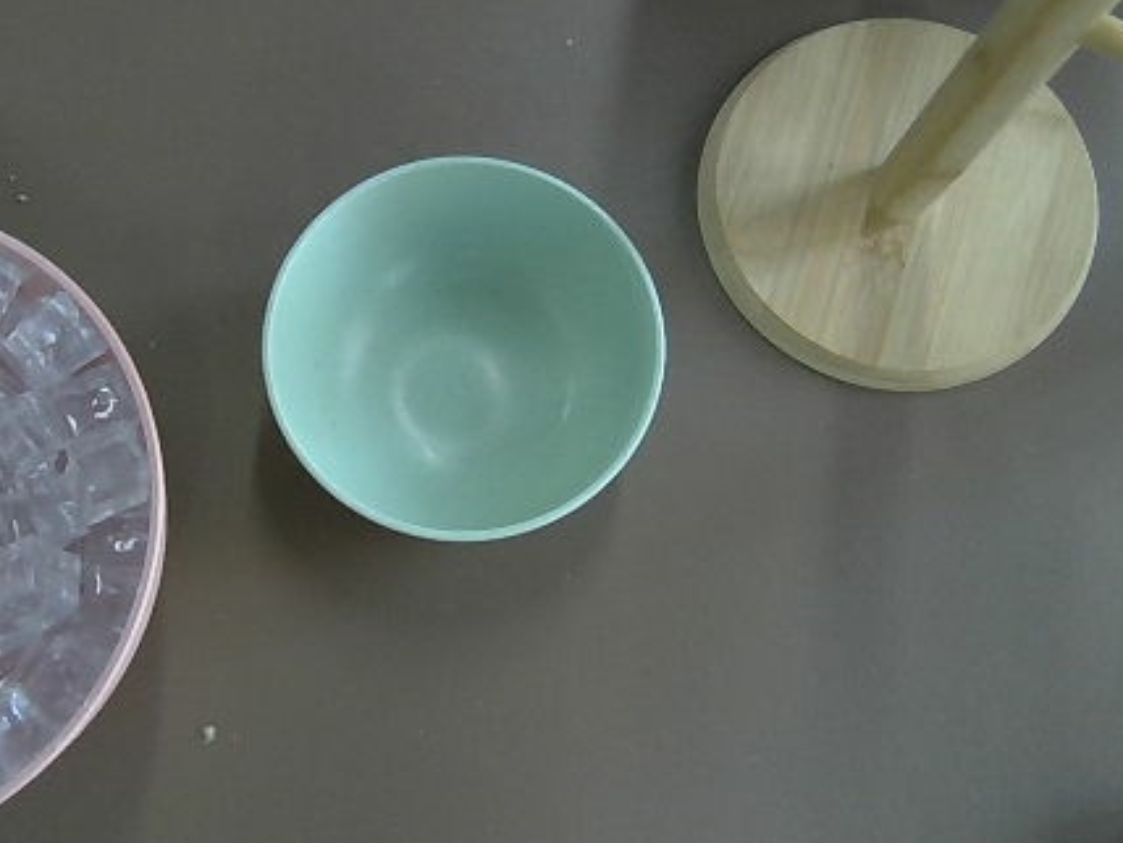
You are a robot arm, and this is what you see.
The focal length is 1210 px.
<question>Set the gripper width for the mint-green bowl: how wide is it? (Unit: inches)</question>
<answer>Somewhere near 5.3 in.</answer>
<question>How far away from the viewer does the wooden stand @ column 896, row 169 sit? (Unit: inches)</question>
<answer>The camera is 17.1 in from the wooden stand @ column 896, row 169.</answer>
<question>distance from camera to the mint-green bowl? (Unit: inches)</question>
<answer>Roughly 17.8 in from the viewpoint.</answer>
